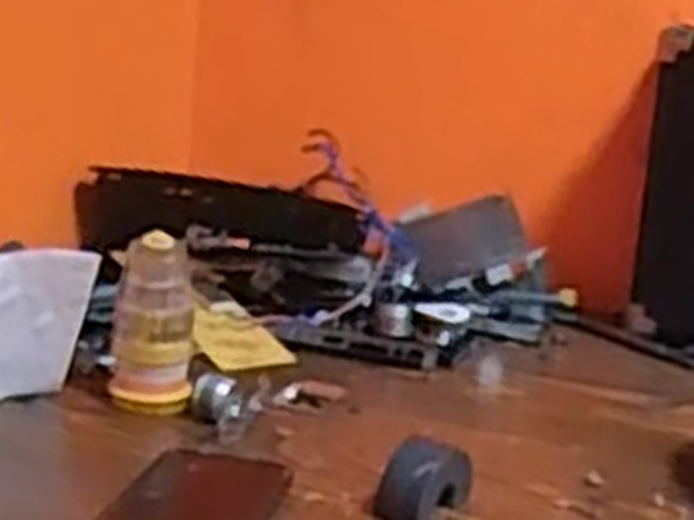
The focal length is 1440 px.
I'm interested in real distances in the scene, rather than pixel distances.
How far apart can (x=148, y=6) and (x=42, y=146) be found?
0.559 ft

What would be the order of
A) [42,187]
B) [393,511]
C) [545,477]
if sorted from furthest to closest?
1. [42,187]
2. [545,477]
3. [393,511]

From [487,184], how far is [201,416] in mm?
419

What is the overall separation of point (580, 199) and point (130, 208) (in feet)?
1.189

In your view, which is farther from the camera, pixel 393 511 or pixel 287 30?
pixel 287 30

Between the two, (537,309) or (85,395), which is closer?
(85,395)

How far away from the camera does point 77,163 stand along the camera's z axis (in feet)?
3.546

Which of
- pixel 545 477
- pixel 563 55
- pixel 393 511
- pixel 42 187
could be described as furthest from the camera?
pixel 563 55

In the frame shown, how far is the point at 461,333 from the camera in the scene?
1070 mm

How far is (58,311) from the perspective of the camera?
853 millimetres

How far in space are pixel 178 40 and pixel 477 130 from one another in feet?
0.841

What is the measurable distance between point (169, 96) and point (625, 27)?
0.371 meters

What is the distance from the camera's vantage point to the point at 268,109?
1.199m

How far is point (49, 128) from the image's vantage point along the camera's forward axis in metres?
1.044

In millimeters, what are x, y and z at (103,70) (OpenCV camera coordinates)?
(-187, -146, 1098)

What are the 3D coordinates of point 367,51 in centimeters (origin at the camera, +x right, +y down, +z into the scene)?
(1.7, -17.1, 118.2)

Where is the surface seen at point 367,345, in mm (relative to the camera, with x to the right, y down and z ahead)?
(14, 60, 1023)

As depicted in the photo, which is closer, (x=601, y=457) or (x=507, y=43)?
(x=601, y=457)

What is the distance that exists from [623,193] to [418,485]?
19.60 inches

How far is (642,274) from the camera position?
108.8 centimetres

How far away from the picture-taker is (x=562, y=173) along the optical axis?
46.26 inches

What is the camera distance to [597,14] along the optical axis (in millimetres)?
1146

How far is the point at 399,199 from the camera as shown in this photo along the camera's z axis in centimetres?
119.8
